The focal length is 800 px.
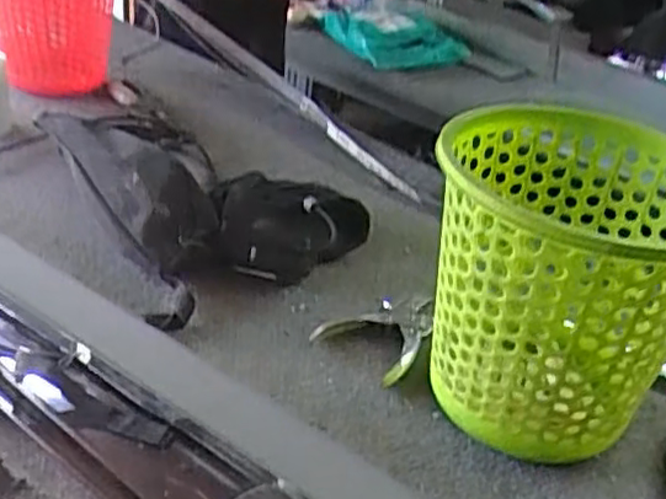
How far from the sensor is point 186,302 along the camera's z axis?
80.0 centimetres

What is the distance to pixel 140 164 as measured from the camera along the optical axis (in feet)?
2.83

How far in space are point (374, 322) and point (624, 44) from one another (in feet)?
4.29

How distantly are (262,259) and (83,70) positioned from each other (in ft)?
1.47

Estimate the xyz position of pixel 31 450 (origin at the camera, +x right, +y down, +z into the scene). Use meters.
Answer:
(-0.234, 0.156, 0.629)

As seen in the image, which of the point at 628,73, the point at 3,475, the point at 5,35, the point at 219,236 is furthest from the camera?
the point at 628,73

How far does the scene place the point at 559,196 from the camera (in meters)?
0.77

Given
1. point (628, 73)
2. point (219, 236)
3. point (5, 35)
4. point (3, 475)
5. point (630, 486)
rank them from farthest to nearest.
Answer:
1. point (628, 73)
2. point (5, 35)
3. point (219, 236)
4. point (630, 486)
5. point (3, 475)

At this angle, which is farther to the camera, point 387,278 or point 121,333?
point 387,278

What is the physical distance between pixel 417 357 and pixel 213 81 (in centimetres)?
65.6

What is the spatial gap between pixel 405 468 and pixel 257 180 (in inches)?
17.43

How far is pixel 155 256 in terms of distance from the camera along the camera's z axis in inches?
32.20

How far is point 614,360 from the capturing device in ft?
1.97

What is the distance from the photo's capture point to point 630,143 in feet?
2.39

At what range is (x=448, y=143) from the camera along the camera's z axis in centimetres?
65.2

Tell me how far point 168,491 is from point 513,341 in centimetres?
28.3

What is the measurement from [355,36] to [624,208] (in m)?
1.30

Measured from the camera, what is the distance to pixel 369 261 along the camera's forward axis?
948 mm

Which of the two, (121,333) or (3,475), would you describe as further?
(121,333)

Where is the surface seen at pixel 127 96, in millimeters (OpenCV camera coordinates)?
(-283, -211, 1114)

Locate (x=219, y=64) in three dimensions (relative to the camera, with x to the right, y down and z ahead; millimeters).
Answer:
(-179, -293, 1278)

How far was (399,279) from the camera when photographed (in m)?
0.91

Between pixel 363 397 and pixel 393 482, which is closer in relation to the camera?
pixel 393 482
